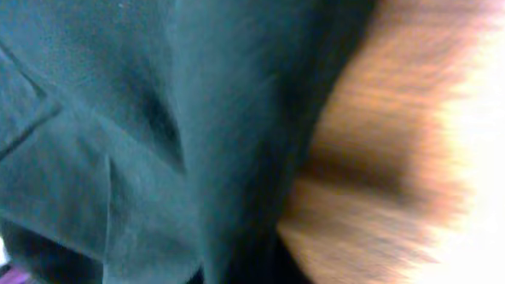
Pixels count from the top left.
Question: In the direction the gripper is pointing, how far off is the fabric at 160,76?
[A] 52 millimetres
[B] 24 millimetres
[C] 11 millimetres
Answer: B

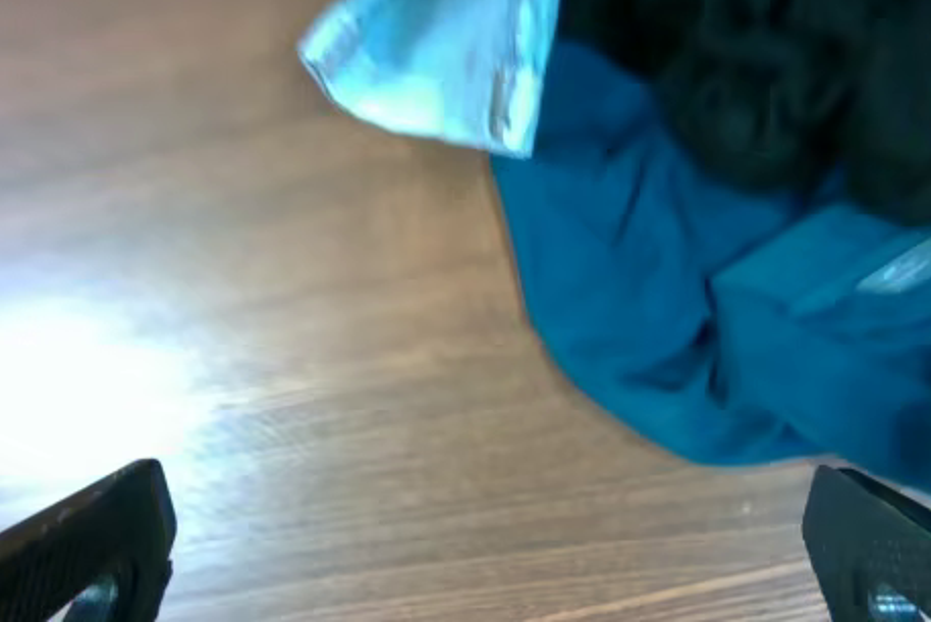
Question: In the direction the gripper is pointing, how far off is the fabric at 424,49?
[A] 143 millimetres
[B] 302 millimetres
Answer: B

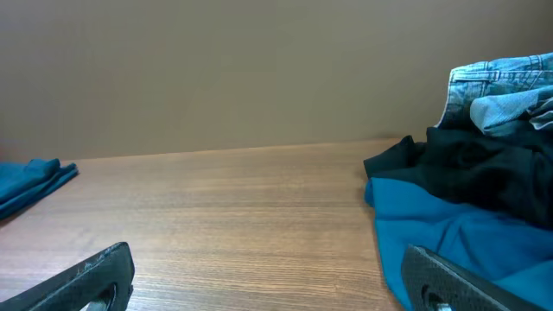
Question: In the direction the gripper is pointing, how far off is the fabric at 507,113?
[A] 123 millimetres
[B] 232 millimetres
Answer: B

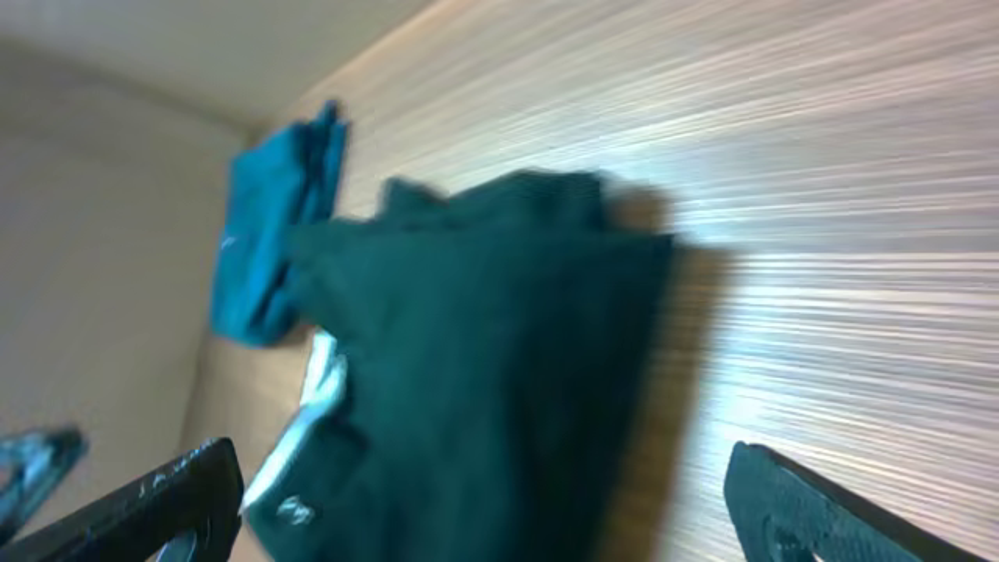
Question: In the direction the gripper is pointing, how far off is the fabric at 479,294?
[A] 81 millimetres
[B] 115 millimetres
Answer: B

